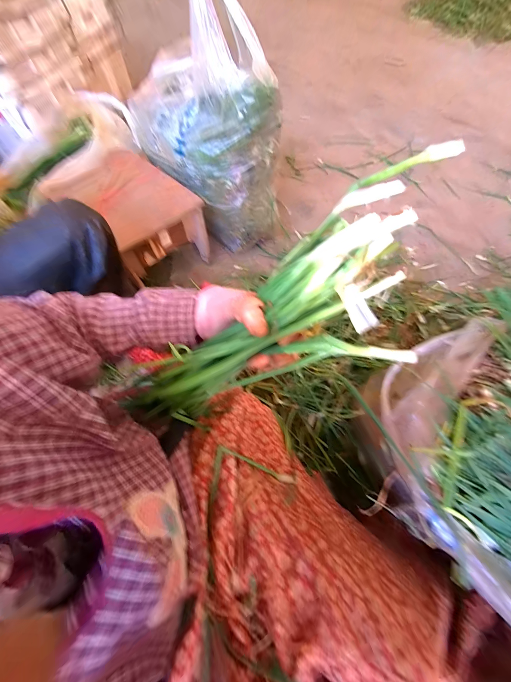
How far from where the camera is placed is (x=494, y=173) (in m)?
1.20

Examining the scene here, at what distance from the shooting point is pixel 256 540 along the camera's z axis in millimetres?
307

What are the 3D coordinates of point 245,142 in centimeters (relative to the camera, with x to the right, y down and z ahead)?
(-2.8, -55.4, 69.3)

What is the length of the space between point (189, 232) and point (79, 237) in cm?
39.9

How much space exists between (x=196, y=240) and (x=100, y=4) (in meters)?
1.25

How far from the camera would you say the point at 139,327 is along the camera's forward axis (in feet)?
1.05

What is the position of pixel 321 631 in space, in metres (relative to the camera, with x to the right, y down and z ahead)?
(0.069, 0.303, 0.259)

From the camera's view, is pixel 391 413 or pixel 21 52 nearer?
pixel 391 413

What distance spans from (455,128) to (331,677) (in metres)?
2.14

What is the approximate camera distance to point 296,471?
43.7 cm

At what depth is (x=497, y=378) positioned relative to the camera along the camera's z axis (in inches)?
13.94

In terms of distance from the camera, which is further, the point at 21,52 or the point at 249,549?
the point at 21,52

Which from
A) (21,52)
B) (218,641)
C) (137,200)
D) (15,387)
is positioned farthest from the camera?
(21,52)

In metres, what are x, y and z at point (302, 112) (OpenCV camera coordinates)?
(0.295, -1.429, 1.556)

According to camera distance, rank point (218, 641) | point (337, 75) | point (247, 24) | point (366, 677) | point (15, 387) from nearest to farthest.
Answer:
point (15, 387), point (366, 677), point (218, 641), point (247, 24), point (337, 75)

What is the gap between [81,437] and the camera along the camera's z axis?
0.23 meters

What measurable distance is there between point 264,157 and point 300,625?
980mm

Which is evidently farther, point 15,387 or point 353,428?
point 353,428

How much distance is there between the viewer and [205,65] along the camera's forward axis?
58.8 cm

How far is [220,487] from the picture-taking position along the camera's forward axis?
1.129 ft

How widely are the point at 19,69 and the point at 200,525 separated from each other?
1.48m

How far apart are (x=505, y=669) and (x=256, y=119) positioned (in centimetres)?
120.5

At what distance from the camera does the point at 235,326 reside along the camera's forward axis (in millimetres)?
281
